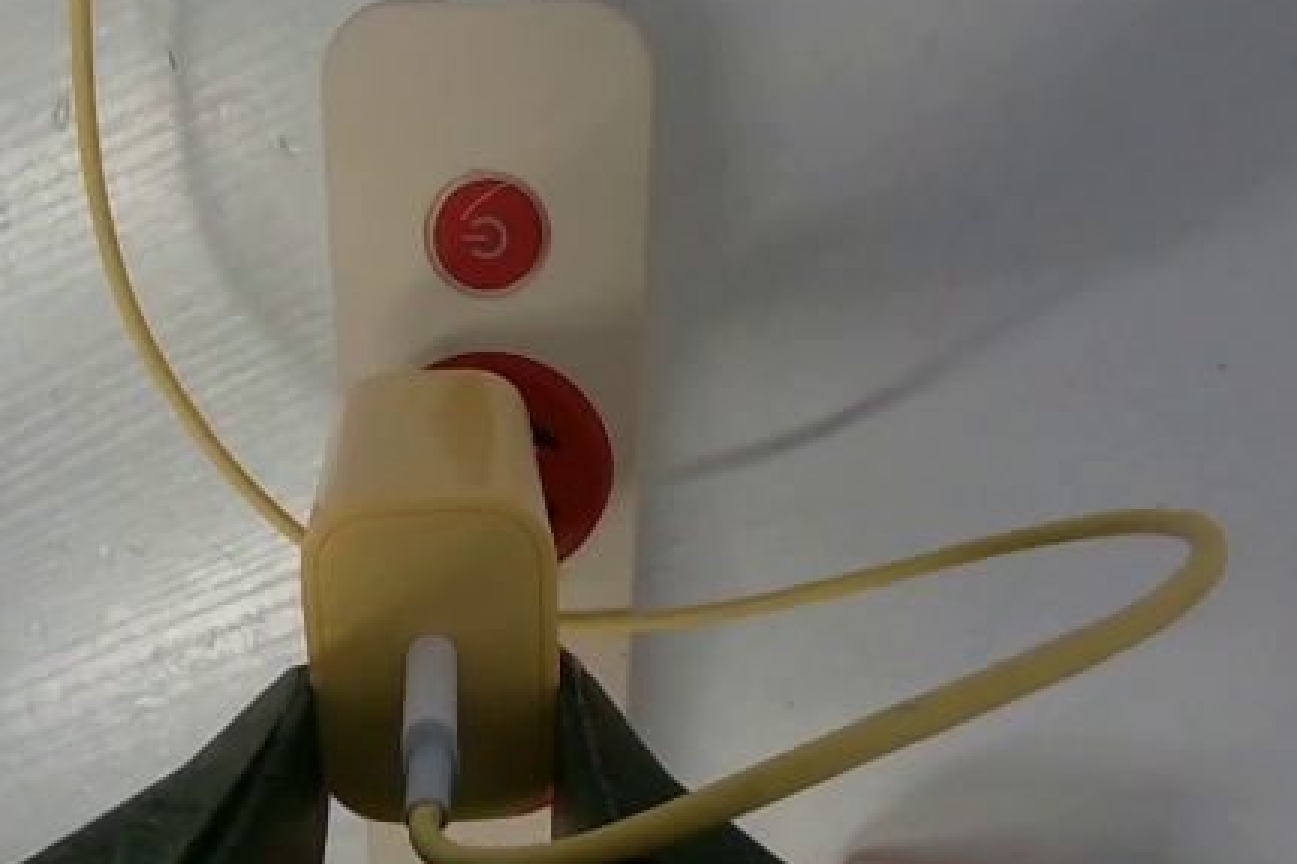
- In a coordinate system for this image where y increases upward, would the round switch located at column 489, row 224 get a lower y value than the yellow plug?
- No.
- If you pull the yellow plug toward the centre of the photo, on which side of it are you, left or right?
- Right.
